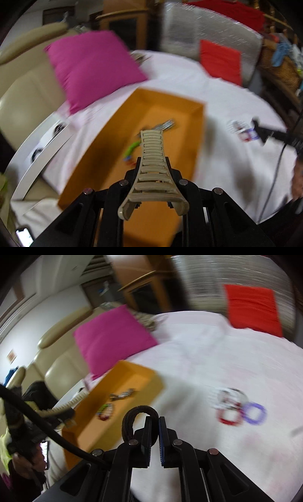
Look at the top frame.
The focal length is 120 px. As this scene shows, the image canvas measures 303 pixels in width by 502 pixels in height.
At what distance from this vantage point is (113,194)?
64 mm

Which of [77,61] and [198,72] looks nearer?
[77,61]

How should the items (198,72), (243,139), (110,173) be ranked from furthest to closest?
(198,72) → (243,139) → (110,173)

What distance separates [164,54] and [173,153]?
0.699 meters

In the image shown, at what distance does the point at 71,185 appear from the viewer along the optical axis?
0.535 feet

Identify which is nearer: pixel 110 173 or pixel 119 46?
pixel 110 173

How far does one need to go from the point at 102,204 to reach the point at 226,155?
0.981ft

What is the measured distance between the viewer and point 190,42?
0.785 m

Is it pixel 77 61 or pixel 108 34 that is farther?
pixel 108 34

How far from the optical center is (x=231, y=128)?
32.1 centimetres

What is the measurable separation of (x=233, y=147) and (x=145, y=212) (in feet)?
0.927

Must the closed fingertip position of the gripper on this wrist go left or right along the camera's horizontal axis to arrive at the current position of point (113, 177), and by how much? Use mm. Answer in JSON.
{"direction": "left", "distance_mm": 80}

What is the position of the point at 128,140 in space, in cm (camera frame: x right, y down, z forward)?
(-5.5, 2.4, 27.7)

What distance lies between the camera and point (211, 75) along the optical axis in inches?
28.58

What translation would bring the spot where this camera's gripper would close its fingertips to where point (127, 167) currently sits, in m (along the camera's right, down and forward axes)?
(-0.050, 0.044, 0.103)

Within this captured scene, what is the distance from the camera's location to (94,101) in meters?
0.387

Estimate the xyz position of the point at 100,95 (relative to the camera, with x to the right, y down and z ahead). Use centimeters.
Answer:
(-18.7, -13.1, 38.9)

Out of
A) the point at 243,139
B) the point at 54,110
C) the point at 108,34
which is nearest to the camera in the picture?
the point at 243,139

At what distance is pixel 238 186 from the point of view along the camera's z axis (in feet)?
0.655

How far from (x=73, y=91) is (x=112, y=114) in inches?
6.51

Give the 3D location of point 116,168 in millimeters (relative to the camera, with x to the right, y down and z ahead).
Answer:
(-75, 81, 232)

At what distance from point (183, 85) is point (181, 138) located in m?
0.315

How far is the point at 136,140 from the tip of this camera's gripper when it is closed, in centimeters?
15.1

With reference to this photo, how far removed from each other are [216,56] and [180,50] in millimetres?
349

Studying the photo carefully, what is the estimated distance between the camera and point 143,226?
16.3cm

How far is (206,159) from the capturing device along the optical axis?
0.811 feet

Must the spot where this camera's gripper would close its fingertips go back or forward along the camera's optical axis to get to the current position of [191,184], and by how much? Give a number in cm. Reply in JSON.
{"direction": "back", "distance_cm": 5.6}
